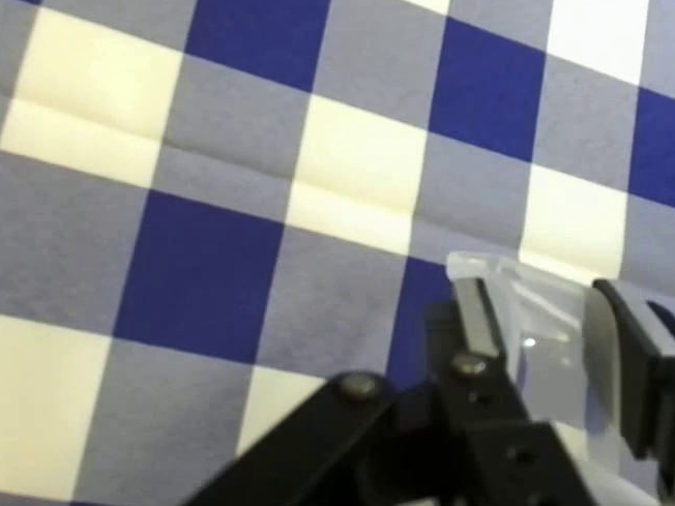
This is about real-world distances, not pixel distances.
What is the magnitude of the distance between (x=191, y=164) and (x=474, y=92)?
0.10 meters

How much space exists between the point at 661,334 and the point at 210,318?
0.441 feet

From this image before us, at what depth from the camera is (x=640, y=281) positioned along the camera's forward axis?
10.66 inches

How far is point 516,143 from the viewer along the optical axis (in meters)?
0.27

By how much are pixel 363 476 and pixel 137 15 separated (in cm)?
17.4

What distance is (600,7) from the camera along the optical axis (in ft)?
0.93

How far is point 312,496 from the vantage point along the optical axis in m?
0.10

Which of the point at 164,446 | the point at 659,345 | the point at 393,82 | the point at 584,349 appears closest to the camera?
the point at 659,345

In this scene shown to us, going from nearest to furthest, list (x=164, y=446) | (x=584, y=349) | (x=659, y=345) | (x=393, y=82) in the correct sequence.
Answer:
(x=659, y=345), (x=584, y=349), (x=164, y=446), (x=393, y=82)

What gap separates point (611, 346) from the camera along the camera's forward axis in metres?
0.15

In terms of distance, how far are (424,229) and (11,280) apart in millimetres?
124

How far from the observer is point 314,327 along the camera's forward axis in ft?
0.78

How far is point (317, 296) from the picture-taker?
0.24 m

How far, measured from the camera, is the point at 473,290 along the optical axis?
6.23 inches

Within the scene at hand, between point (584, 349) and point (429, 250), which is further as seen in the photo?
point (429, 250)

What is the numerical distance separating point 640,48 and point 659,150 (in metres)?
0.04

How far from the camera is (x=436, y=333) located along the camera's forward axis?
0.15 meters

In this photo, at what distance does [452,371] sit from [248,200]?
0.13 metres

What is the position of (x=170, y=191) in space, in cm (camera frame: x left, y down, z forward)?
(5.0, -1.8, 23.3)

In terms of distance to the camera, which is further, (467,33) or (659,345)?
(467,33)

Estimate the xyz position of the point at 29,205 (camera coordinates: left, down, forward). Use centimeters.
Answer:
(8.6, -1.3, 22.2)

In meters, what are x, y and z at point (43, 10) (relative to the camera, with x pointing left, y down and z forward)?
(0.086, -0.071, 0.231)

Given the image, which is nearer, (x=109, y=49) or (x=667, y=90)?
(x=109, y=49)
